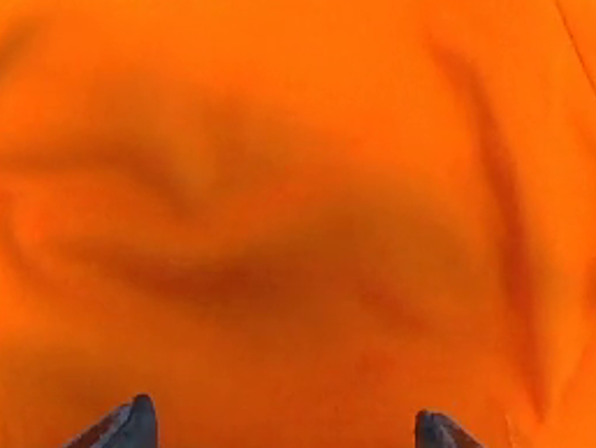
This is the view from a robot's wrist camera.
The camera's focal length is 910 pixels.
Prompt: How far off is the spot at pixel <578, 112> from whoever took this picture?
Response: Around 16.8 cm.

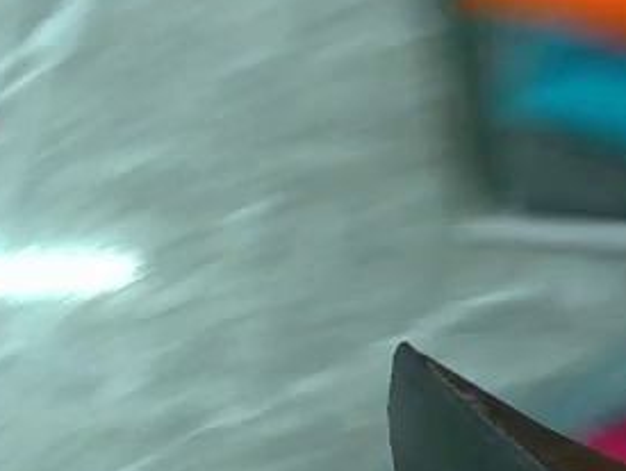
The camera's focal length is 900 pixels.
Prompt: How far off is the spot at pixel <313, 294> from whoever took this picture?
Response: Around 32.6 cm.

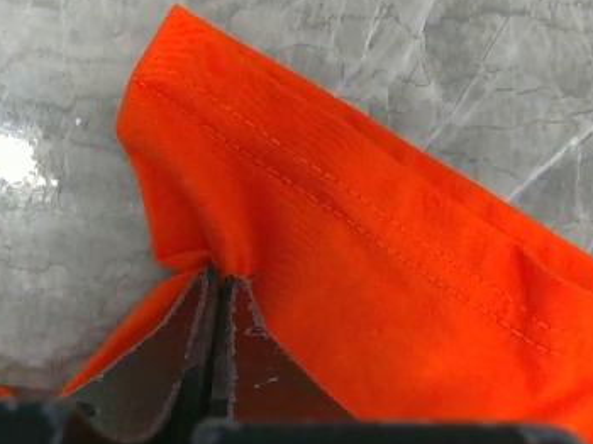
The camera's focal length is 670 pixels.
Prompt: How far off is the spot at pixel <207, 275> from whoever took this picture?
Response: Around 14.5 cm.

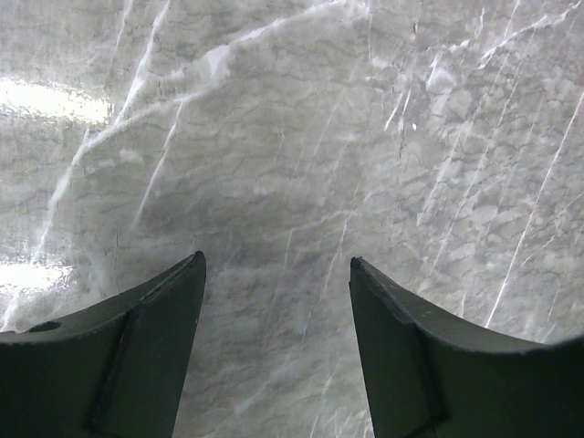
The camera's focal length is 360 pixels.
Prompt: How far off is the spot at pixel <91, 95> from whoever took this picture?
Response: Around 13.9 cm.

